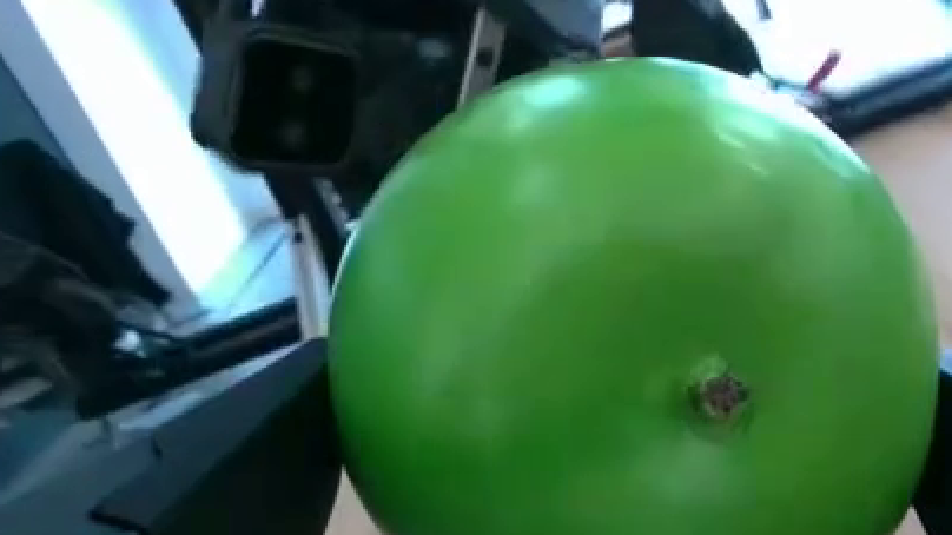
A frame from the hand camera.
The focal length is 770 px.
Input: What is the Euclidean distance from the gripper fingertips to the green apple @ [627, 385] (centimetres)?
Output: 4cm.
